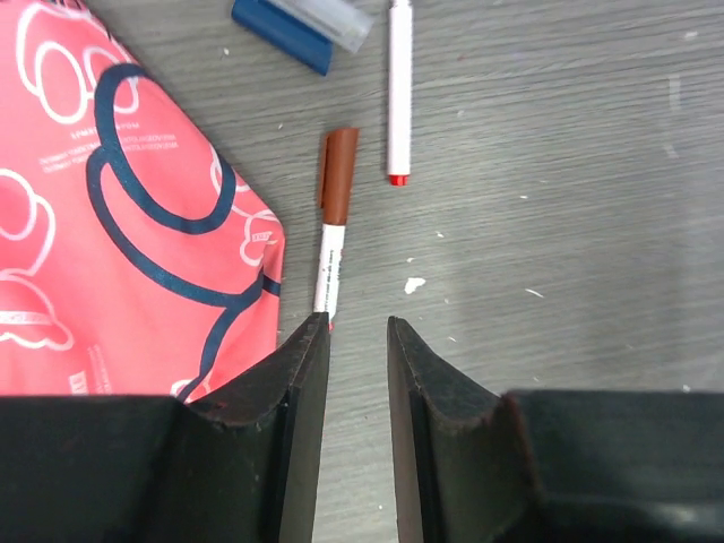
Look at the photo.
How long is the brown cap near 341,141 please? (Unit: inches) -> 1.6 in
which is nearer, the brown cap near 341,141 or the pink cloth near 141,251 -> the pink cloth
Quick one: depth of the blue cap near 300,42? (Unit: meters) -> 0.173 m
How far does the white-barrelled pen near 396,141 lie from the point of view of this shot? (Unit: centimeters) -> 19.0 cm
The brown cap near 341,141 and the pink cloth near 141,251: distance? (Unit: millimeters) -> 89 mm
